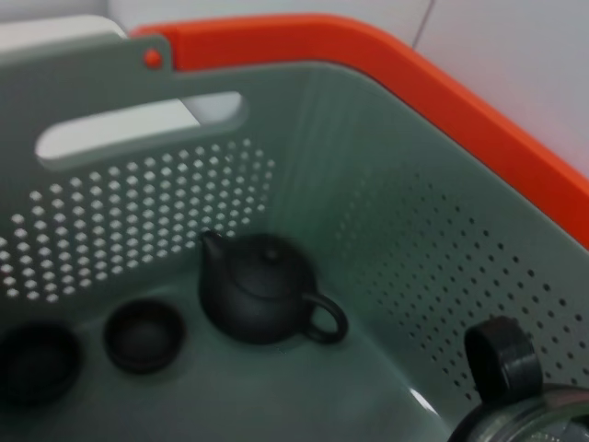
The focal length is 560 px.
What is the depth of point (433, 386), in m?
0.37
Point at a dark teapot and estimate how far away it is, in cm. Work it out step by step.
Location: (260, 296)
Opposite edges: (272, 342), (276, 237)
Size in the image = √((276 − 272)² + (342 − 237)²) = 105 px
Physical size ≈ 7.3 cm
Distance from the camera = focal length × physical size ÷ size in the image = 560 × 7.3 ÷ 105 = 38.9 cm
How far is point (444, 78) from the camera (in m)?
0.30
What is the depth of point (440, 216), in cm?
31.8
